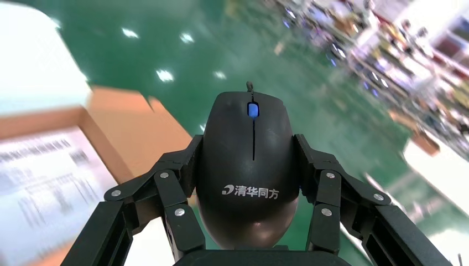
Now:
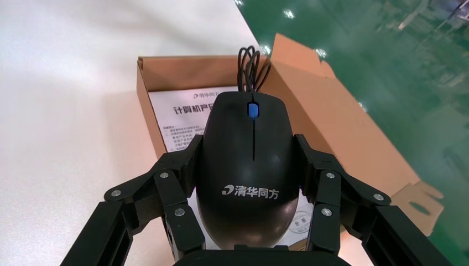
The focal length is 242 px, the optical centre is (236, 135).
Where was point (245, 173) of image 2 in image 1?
moved
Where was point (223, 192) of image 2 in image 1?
moved
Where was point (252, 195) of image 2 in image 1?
moved
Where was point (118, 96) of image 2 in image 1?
out of view
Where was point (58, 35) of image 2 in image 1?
out of view
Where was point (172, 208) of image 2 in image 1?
on the gripper
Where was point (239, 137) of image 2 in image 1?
moved
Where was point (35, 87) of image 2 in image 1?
out of view
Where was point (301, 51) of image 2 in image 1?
[122, 97]
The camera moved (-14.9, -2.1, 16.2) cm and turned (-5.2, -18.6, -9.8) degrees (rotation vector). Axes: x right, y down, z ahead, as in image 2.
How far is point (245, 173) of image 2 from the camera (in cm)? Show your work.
Same point in image 1: it moved, so can't triangulate
Estimated depth ~ 12.4 cm
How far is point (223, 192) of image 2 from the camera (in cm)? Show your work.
Same point in image 1: it moved, so can't triangulate
Estimated depth ~ 12.3 cm
